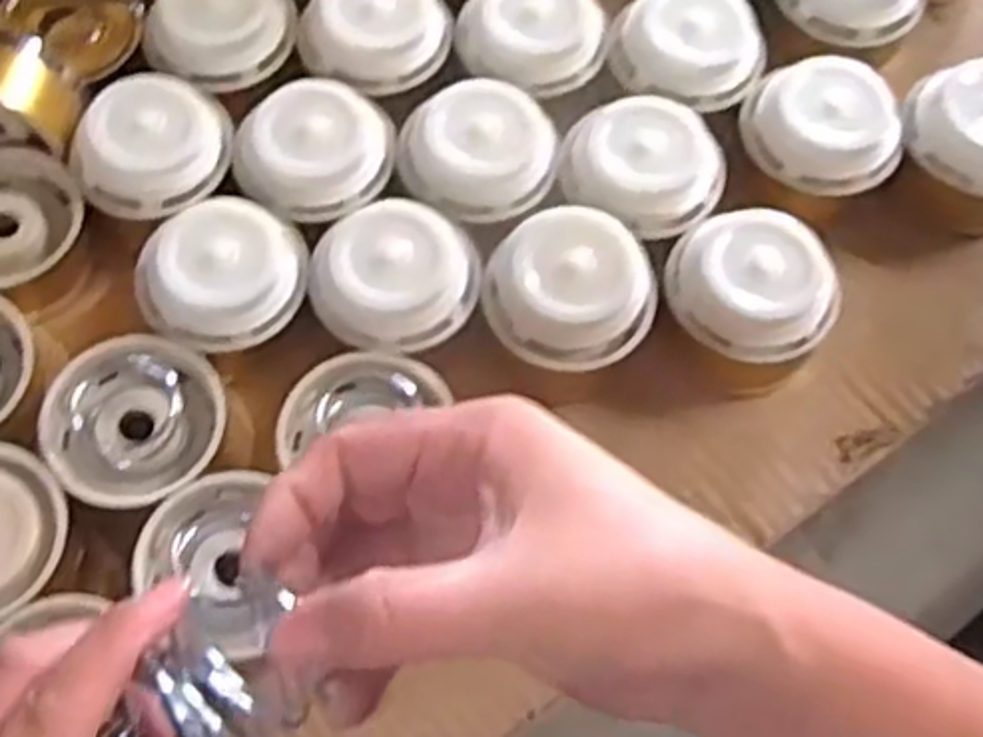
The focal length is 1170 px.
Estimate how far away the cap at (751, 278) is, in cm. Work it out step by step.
Endpoints: (662, 287), (840, 287)
Physical span: about 6.9 cm
Span in the image = 840 - 662 = 178 px
Depth = focal length * physical span / span in the image = 1170 * 6.9 / 178 = 45.4 cm
